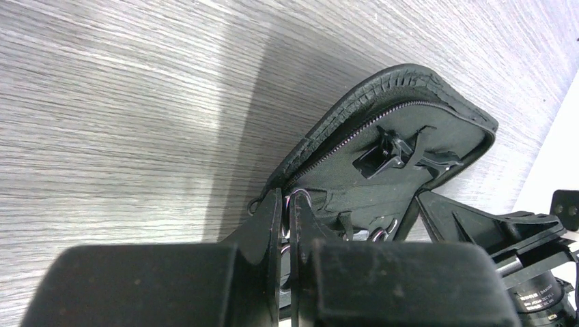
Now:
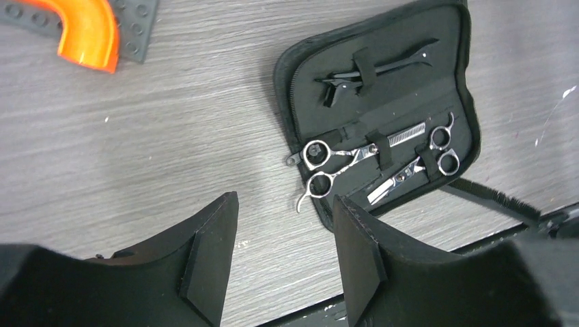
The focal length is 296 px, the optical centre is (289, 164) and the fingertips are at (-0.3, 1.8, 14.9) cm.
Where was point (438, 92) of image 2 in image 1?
[403, 195]
